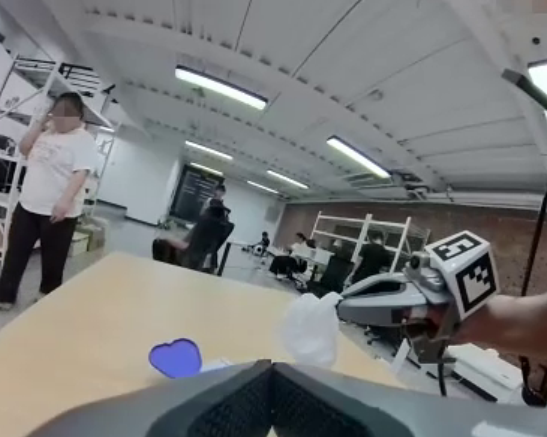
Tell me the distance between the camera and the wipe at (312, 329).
0.25 m

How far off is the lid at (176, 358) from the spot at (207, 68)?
3.63 m

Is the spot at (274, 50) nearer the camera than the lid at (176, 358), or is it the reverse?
The lid at (176, 358)

